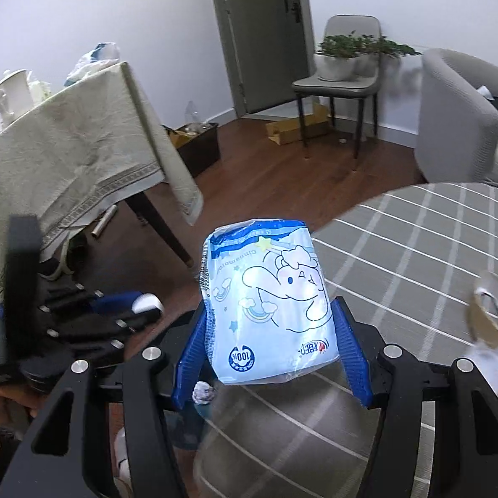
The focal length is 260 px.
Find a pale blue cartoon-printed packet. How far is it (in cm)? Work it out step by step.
Position in the image: (267, 304)
Endpoints: (206, 309), (327, 293)
Span in the image = sqrt((327 - 206)**2 + (309 - 293)**2) = 122 px
True span ~ 5.5 cm
Depth = focal length * true span / span in the image = 260 * 5.5 / 122 = 11.7 cm
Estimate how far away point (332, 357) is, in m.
0.100
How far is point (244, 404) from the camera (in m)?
0.131
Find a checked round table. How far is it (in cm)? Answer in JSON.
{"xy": [420, 245], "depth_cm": 20.1}
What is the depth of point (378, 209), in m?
0.241
